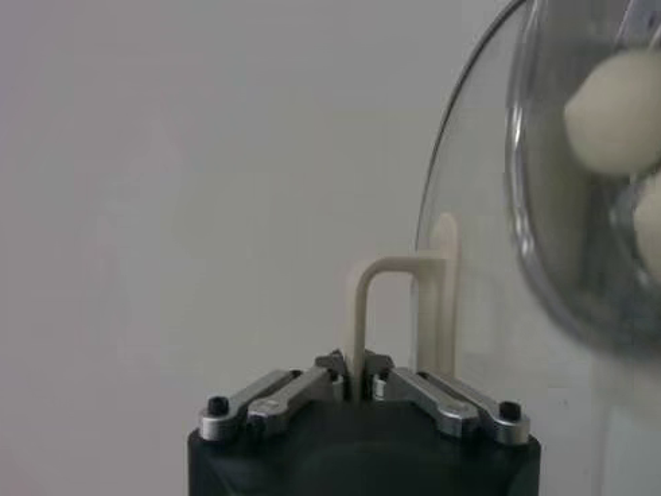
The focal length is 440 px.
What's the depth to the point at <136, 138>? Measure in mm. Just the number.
547
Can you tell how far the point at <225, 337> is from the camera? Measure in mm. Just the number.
559
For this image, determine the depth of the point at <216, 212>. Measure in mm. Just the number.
552
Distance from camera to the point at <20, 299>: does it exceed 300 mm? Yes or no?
yes
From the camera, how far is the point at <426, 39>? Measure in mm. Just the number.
525
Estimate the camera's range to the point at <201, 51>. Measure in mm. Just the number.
535
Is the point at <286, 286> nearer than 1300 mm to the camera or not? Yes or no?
yes
